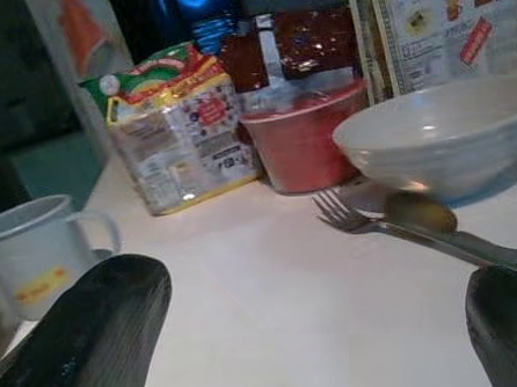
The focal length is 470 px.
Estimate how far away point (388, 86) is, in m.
0.46
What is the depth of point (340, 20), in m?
0.49
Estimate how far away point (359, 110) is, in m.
0.43
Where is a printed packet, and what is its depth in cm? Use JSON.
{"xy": [173, 124], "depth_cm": 49.3}
